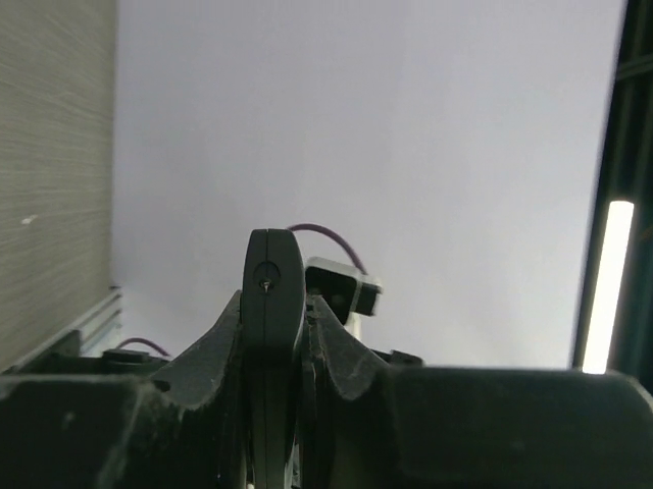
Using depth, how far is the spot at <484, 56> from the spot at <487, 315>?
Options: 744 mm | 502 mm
502 mm
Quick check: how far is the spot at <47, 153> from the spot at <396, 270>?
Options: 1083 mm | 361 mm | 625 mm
625 mm
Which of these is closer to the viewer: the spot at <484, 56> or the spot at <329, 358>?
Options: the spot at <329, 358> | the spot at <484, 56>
the spot at <329, 358>
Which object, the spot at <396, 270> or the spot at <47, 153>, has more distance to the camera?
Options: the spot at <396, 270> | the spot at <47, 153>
the spot at <396, 270>
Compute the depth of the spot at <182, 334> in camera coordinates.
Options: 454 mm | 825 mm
825 mm
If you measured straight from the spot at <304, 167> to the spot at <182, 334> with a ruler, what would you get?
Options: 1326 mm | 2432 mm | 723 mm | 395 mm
395 mm
